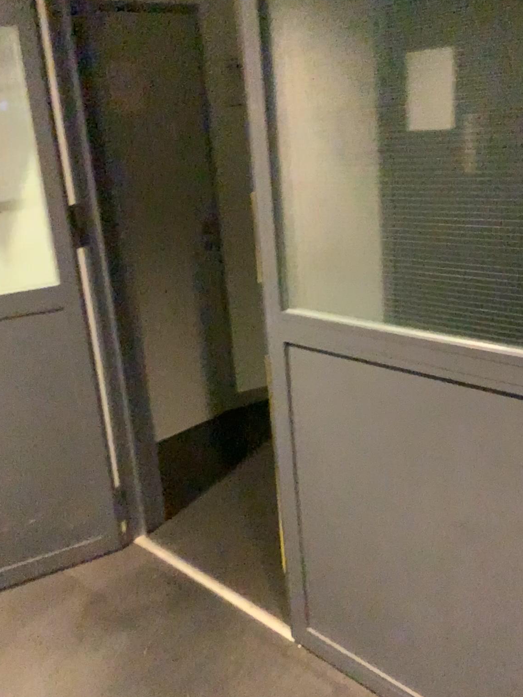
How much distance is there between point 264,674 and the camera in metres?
2.09

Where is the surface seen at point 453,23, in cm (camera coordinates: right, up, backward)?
(35, 59, -133)

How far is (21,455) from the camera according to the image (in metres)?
2.52

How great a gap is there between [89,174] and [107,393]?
0.77 metres

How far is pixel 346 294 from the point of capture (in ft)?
5.55

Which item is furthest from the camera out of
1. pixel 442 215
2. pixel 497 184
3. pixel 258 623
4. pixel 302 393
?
pixel 258 623

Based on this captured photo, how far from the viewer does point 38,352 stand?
97.3 inches

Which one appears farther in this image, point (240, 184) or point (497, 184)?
point (240, 184)

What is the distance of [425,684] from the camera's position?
5.98 feet

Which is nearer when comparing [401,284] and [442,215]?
[442,215]

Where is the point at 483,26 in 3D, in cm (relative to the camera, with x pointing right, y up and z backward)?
(39, 57, -129)

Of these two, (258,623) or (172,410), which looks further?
(172,410)

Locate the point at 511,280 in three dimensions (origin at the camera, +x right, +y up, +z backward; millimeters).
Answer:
(471, 128, -1376)

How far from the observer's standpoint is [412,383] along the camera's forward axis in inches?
63.2

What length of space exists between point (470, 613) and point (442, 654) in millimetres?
172

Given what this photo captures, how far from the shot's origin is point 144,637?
90.5 inches

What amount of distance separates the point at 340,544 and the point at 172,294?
2038 mm

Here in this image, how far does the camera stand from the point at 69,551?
269cm

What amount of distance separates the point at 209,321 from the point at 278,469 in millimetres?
2001

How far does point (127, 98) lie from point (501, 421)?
2.48 meters

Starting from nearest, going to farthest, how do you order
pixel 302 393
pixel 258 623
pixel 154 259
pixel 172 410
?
1. pixel 302 393
2. pixel 258 623
3. pixel 154 259
4. pixel 172 410

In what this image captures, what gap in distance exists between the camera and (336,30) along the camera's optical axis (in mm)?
1510

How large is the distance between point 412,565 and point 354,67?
1135 millimetres
